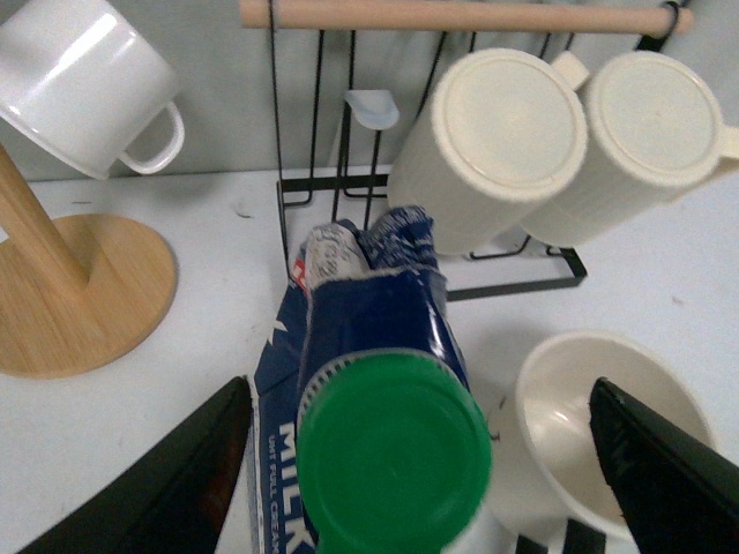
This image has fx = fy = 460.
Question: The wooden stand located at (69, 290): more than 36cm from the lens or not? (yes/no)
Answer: no

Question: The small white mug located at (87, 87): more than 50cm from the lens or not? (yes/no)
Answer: no

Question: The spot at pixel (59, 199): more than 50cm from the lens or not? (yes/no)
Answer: no

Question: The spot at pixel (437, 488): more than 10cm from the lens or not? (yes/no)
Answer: no

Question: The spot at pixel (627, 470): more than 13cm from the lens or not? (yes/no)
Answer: no

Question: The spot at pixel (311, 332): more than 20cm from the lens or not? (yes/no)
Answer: no

